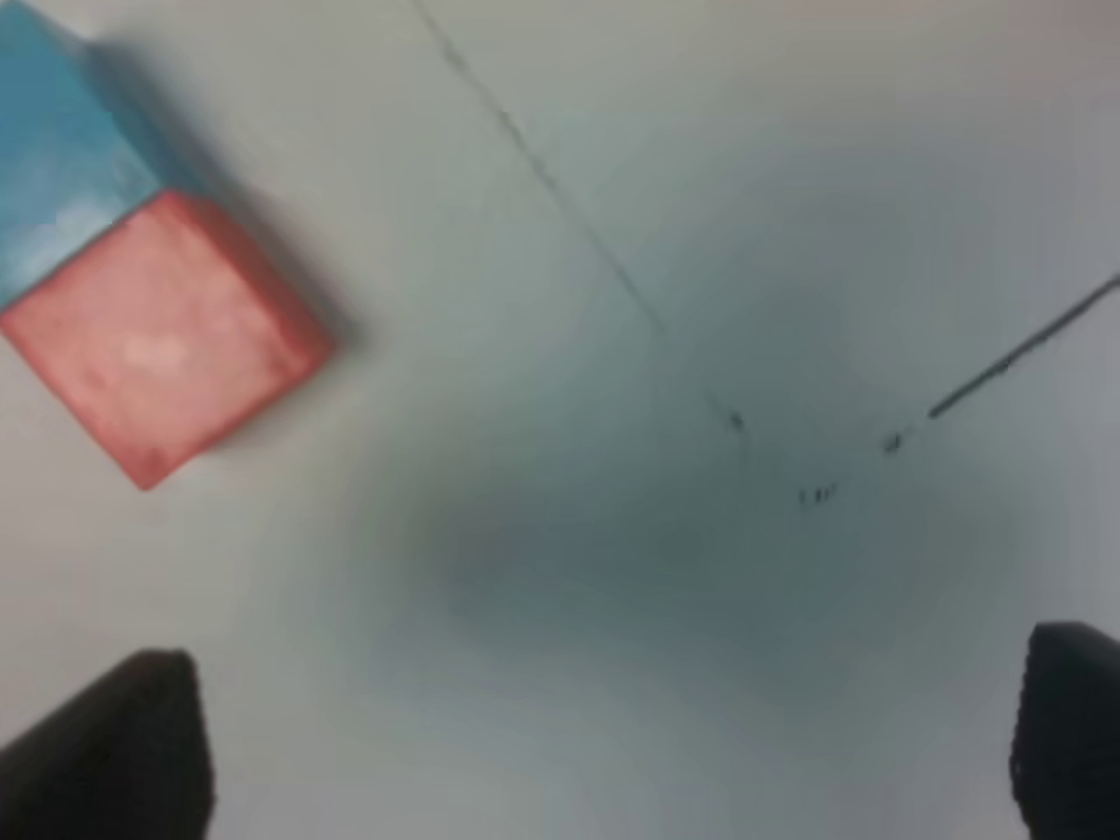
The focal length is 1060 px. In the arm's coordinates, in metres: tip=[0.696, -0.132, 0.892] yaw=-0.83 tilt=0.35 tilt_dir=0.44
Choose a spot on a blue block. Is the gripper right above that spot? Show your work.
Blue block: pixel (83, 158)
Spot straight below the gripper: (495, 518)
Gap right in the picture ≈ -0.076 m
Gap up in the picture ≈ 0.071 m
Picture right, in the arm's axes = (cos(yaw), sin(yaw)) = (cos(-0.83), sin(-0.83)) = (0.675, -0.738)
Picture up, in the arm's axes = (-sin(yaw), cos(yaw)) = (0.738, 0.675)
Move = gap right × picture right + gap up × picture up = -0.076 × (0.675, -0.738) + 0.071 × (0.738, 0.675) = (0.001, 0.104) m
Goal = tip + move = (0.696, -0.132) + (0.001, 0.104) = (0.697, -0.028) m
Length of the move = √(0.001² + 0.104²) = 0.104 m
Lined up (within 0.02 m)? 0.104 ≥ 0.02, so no
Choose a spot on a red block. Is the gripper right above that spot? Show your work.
Red block: pixel (168, 333)
Spot straight below the gripper: (495, 518)
Gap right in the picture ≈ -0.062 m
Gap up in the picture ≈ 0.040 m
Picture right, in the arm's axes = (cos(yaw), sin(yaw)) = (cos(-0.83), sin(-0.83)) = (0.675, -0.738)
Picture up, in the arm's axes = (-sin(yaw), cos(yaw)) = (0.738, 0.675)
Move = gap right × picture right + gap up × picture up = -0.062 × (0.675, -0.738) + 0.040 × (0.738, 0.675) = (-0.012, 0.073) m
Goal = tip + move = (0.696, -0.132) + (-0.012, 0.073) = (0.684, -0.059) m
Length of the move = √((-0.012)² + 0.073²) = 0.074 m
Lined up (within 0.02 m)? 0.074 ≥ 0.02, so no
